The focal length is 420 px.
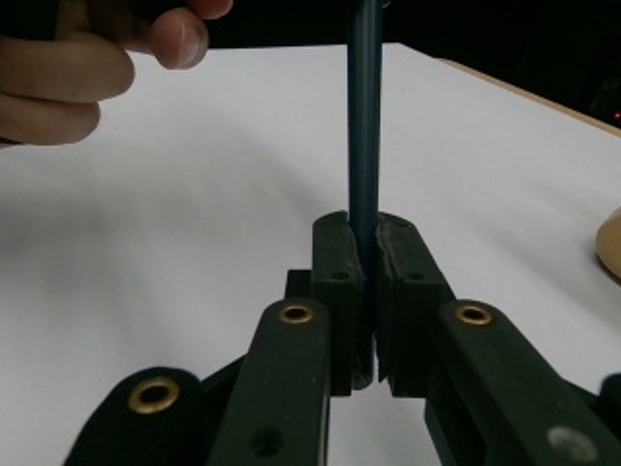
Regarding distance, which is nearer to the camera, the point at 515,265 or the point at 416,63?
the point at 515,265

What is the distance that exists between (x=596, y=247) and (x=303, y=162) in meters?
0.174

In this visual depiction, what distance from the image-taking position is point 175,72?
0.383 m

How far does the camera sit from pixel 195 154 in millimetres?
270

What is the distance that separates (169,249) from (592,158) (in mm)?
330

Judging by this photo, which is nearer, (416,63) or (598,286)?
(598,286)

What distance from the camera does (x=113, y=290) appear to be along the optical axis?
0.173m

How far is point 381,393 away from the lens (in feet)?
0.471

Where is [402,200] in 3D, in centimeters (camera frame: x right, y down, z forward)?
(5.5, -1.9, 25.0)

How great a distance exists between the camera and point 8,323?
156 mm

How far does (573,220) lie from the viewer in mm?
250

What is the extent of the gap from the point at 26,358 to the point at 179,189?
0.379 feet

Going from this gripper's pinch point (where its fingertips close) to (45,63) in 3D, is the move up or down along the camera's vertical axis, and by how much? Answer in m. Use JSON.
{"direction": "up", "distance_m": 0.061}

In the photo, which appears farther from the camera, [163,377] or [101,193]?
[101,193]

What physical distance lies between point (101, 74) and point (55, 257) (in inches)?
3.31

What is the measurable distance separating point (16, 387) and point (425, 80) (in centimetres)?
44.4

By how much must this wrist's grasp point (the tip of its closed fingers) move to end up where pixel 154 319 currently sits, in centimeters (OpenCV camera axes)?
(-7.2, 2.7, 5.1)

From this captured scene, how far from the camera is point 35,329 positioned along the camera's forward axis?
0.155 meters

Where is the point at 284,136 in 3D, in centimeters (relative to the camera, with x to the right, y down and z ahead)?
(-1.8, -6.9, 30.3)

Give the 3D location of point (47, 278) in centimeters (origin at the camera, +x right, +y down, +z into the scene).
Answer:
(-10.7, 1.9, 17.4)

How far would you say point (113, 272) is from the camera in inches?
7.11

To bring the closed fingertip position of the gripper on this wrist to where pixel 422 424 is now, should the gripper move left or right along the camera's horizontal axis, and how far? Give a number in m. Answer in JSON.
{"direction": "right", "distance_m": 0.024}

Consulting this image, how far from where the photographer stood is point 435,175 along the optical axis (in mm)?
279

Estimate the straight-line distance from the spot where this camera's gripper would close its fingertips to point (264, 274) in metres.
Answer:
0.083

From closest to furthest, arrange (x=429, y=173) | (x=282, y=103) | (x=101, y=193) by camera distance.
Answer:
(x=101, y=193), (x=429, y=173), (x=282, y=103)

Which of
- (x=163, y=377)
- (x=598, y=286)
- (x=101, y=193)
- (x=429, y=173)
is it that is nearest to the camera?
(x=163, y=377)

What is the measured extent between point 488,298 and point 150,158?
206 mm
